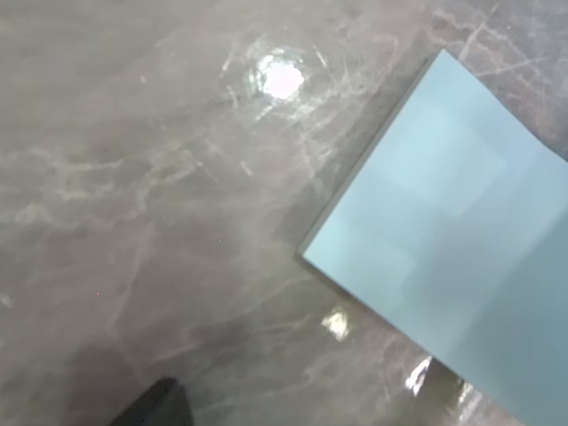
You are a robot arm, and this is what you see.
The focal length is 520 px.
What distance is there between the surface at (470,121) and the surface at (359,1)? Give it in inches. 1.4 in.
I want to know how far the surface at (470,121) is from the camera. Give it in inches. 4.3 in.
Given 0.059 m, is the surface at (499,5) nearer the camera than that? No.
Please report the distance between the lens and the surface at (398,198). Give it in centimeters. 10.9 cm.
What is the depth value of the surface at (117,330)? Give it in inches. 4.4 in.
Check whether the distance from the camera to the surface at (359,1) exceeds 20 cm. No.
